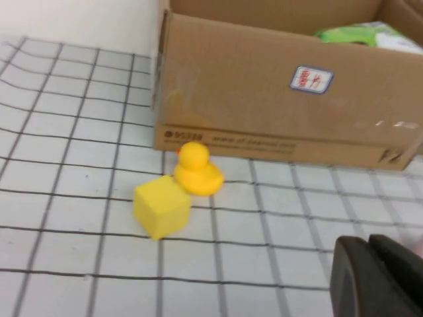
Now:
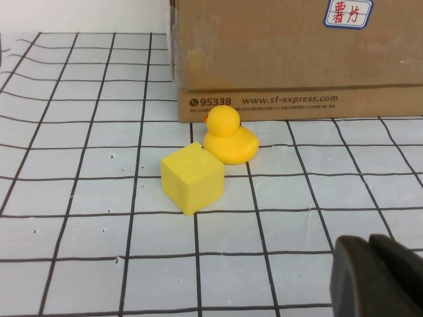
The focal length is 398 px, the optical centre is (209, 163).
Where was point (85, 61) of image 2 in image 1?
[68, 74]
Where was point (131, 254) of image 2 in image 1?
[100, 273]
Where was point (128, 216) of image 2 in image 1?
[98, 236]
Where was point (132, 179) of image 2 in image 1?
[104, 201]
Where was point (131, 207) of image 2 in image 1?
[101, 228]
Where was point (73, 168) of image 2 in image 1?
[49, 183]
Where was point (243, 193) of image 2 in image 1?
[205, 224]
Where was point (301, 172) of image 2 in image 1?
[258, 209]
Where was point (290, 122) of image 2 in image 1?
[253, 161]
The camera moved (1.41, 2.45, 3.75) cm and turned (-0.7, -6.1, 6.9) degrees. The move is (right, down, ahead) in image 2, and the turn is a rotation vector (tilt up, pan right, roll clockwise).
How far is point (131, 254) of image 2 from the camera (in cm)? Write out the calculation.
Match in image 1: (100, 273)
Lens distortion: small
Without the rotation = (100, 273) rotated by (0.7, 6.1, -6.9) degrees = (158, 275)
Parallax in x = 158 - 131 = 27 px
Pixels from centre = 158 - 209 = -51 px
Depth = (focal length * move right - pixels from centre * move ahead) / parallax = (398 * 1.41 - (-51) * 3.75) / 27 = (561.18 - (-191.25)) / 27 = 752.43 / 27 = 27.9 cm
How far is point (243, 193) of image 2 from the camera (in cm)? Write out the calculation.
Match in image 1: (205, 224)
Lens distortion: small
Without the rotation = (205, 224) rotated by (0.7, 6.1, -6.9) degrees = (254, 217)
Parallax in y = 217 - 193 = 24 px
Pixels from centre = 217 - 163 = 54 px
Depth = (focal length * move down - pixels from centre * move ahead) / parallax = (398 * 2.45 - 54 * 3.75) / 24 = (975.1 - 202.5) / 24 = 772.6 / 24 = 32.2 cm
